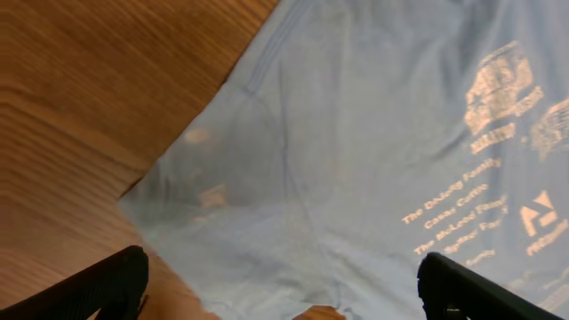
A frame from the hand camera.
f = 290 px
I'd like the distance from the camera to the surface at [221, 260]. A rough figure will do. -> I'd say 0.26 meters.
Guess how far the surface at [373, 98] is from the lens. A rough figure will do. -> Maybe 0.24 meters.
How far is the surface at [549, 19] to the surface at [221, 260]? A rough figure will do. -> Estimated: 0.36 meters.
Please give distance of the surface at [288, 96] from the surface at [373, 98]. A rough figure will do. -> About 0.07 meters apart.
How far away does the surface at [288, 96] sit from the point where this was shot? A rough figure will do. -> Looks like 0.23 meters.
distance the surface at [203, 182] and the surface at [56, 244]
A rough figure will do. -> My estimate is 0.13 meters.
